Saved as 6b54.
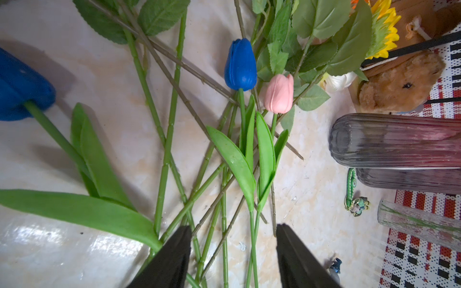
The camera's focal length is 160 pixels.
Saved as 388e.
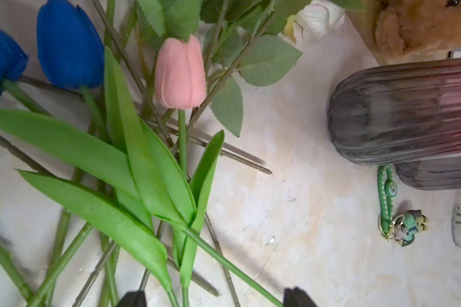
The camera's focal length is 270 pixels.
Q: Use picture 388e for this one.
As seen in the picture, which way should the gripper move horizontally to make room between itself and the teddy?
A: Left.
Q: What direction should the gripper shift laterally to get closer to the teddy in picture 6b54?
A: Right.
